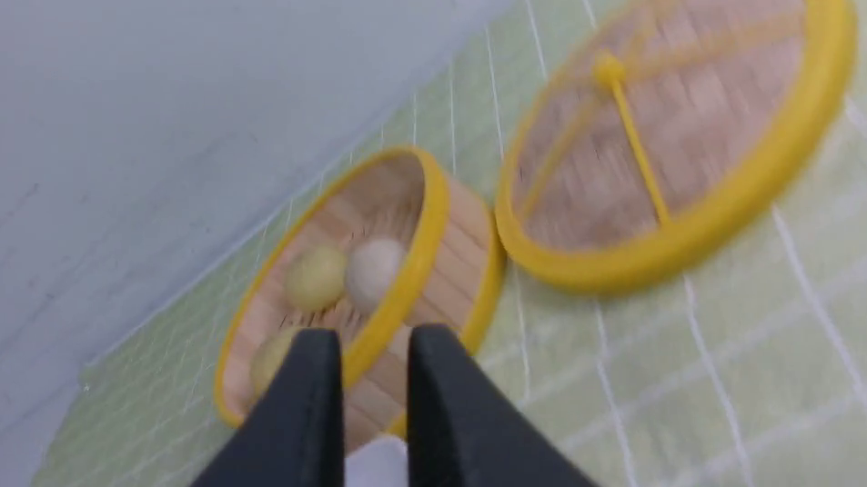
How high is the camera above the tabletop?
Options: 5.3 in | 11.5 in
11.5 in
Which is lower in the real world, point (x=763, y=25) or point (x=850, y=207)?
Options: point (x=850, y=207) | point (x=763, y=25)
point (x=850, y=207)
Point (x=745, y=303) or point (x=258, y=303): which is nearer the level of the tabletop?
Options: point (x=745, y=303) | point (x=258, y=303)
point (x=745, y=303)
